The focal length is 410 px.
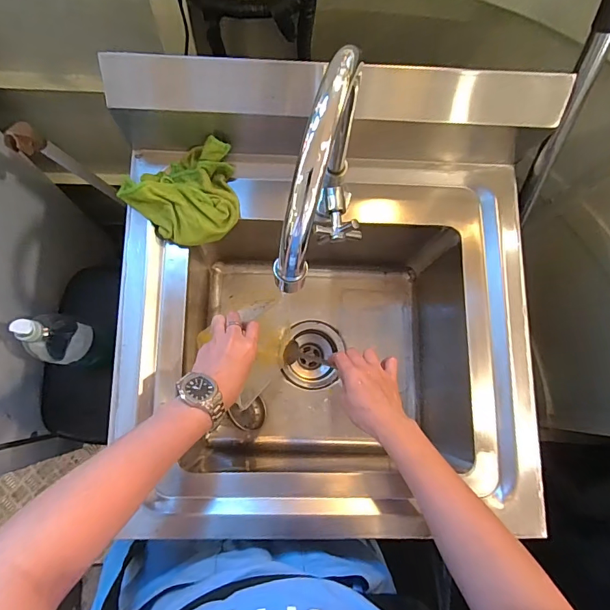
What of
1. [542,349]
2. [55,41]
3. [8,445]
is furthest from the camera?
[542,349]

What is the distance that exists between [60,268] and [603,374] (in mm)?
1112

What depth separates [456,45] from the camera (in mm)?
590

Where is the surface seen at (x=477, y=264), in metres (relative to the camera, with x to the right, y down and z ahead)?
(0.222, -0.052, 0.540)

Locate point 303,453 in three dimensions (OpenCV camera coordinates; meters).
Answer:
(-0.004, 0.245, 0.661)

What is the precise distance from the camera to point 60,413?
2.612 feet

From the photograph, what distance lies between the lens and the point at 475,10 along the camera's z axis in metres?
0.54

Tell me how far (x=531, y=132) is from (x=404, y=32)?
22.6 centimetres

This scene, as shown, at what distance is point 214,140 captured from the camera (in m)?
0.49

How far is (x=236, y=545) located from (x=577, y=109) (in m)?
0.64

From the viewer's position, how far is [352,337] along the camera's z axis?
715 mm

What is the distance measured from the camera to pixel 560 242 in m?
0.80

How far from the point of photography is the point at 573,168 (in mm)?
678

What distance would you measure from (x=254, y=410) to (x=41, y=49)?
663mm

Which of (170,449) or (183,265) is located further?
(183,265)

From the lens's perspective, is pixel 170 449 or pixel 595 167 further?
pixel 595 167

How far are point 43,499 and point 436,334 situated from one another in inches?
20.81

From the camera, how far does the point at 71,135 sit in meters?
0.80

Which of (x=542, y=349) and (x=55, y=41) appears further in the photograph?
(x=542, y=349)

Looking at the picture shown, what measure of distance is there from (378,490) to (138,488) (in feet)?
1.05

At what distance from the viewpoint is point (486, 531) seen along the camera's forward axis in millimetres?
364

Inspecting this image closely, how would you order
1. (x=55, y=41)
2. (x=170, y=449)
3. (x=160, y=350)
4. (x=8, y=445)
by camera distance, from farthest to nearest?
(x=8, y=445), (x=55, y=41), (x=160, y=350), (x=170, y=449)

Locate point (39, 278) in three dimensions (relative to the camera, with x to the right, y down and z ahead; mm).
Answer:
(-531, -53, 795)
